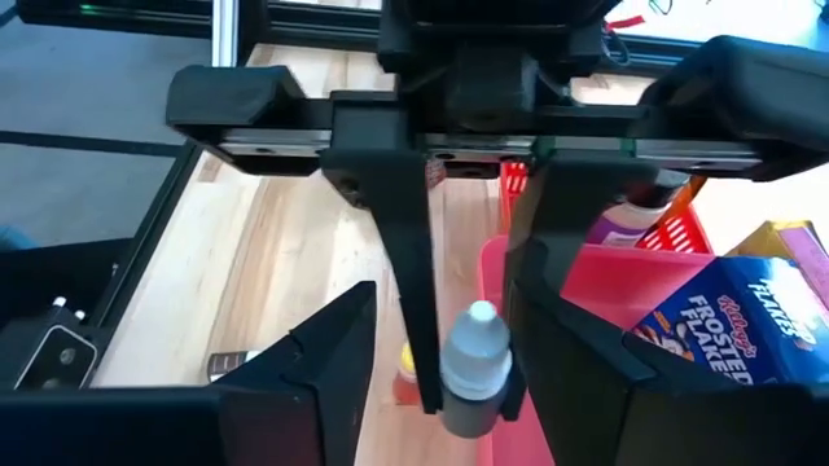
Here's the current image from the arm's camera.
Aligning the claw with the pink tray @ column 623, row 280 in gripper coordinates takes 14.4cm right and 8.7cm down.
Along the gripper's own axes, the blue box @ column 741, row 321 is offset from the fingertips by 14.6cm right, 5.5cm down and 7.6cm forward.
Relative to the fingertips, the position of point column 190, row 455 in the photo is lower.
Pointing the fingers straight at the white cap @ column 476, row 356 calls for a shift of 0.4cm right and 0.5cm down.
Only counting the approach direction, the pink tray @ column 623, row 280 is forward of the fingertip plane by 18.0cm.
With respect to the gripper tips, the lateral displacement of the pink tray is 14.4cm right.
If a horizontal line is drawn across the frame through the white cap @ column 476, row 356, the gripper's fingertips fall above it.
